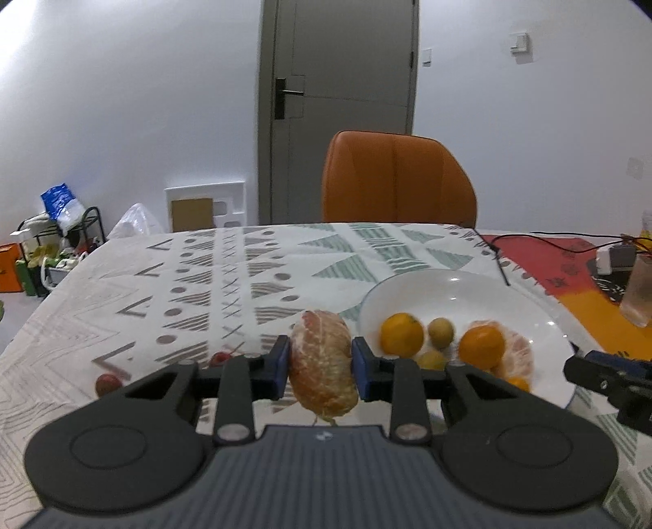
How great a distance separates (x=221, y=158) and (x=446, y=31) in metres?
1.420

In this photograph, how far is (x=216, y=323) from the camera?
0.908ft

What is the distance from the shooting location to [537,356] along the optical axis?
23.1 centimetres

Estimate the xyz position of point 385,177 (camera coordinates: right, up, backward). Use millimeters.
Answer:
(170, 259, -792)

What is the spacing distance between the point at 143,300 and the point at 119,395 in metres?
0.286

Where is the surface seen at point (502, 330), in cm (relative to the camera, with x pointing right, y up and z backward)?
(17.5, -5.7, -25.6)

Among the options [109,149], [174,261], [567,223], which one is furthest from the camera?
[109,149]

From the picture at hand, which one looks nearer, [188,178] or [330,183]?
[330,183]

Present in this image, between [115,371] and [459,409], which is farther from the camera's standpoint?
[115,371]

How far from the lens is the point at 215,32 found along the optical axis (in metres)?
1.167

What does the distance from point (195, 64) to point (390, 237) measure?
1.514 meters

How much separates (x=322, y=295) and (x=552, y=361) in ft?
0.835

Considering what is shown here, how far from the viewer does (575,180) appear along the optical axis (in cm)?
67.7

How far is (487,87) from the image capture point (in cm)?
97.5

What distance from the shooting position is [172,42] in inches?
44.54

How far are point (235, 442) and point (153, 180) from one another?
181.2cm

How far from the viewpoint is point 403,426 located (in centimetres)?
6.2

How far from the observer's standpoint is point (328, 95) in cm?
148.3

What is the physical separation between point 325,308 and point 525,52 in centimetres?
119.7

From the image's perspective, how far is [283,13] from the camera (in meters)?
1.186

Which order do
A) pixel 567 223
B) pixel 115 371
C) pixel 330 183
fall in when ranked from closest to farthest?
pixel 115 371
pixel 330 183
pixel 567 223

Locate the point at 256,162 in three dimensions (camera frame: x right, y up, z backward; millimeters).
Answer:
(-370, 609, -1590)

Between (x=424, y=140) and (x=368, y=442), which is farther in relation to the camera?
(x=424, y=140)
